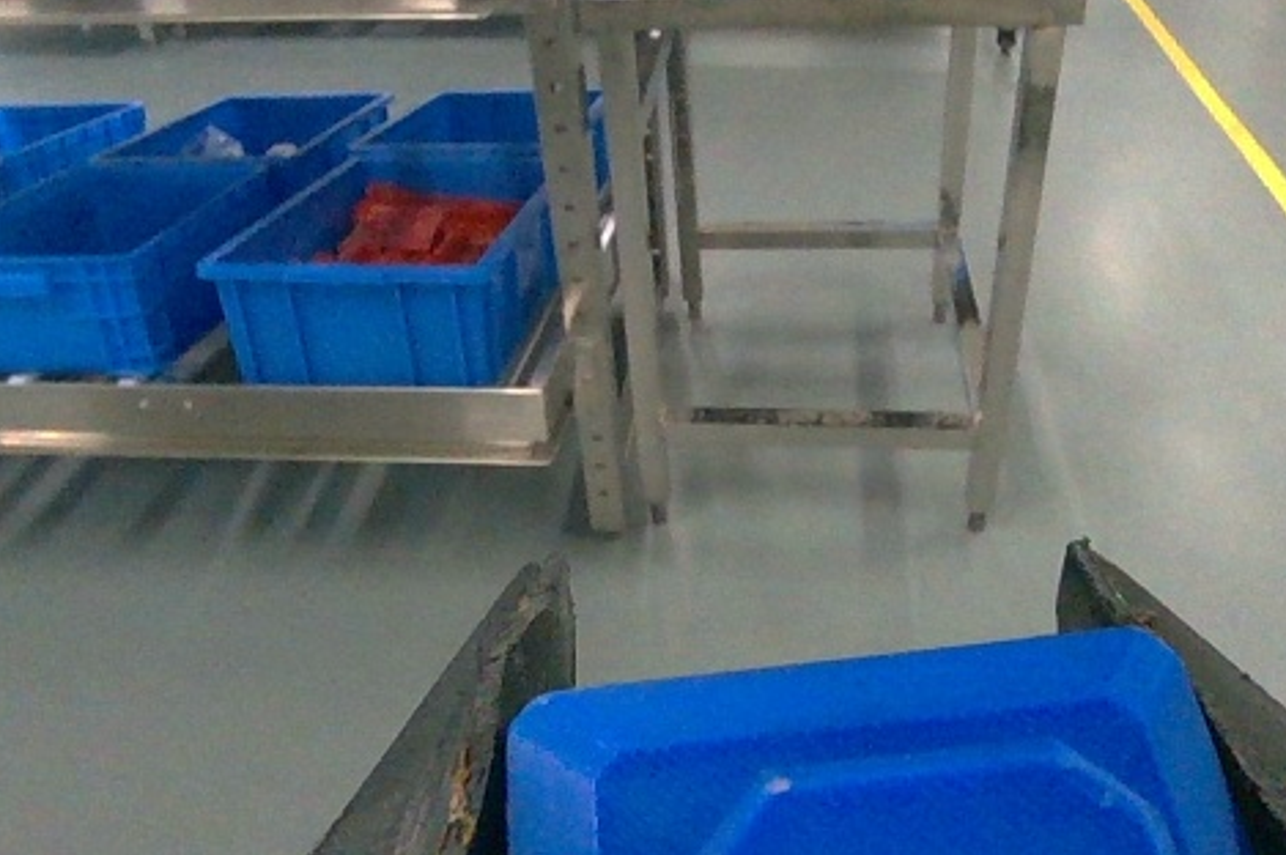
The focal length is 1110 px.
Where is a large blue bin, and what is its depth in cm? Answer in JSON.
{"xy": [1004, 812], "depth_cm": 6.4}
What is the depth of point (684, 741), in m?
0.07
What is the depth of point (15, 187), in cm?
172.0
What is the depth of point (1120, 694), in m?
0.07
